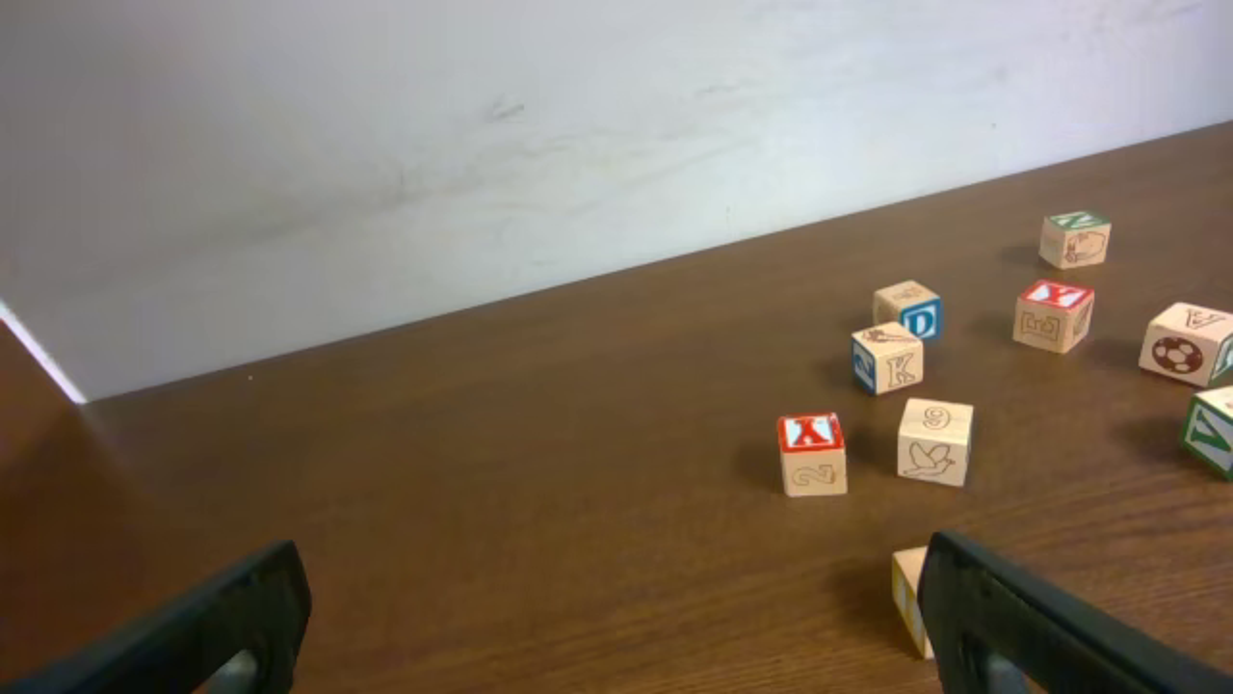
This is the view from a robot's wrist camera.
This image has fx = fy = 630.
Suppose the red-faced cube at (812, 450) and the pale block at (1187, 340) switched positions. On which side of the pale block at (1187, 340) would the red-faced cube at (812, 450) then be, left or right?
right
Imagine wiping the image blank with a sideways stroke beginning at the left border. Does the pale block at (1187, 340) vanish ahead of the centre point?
no
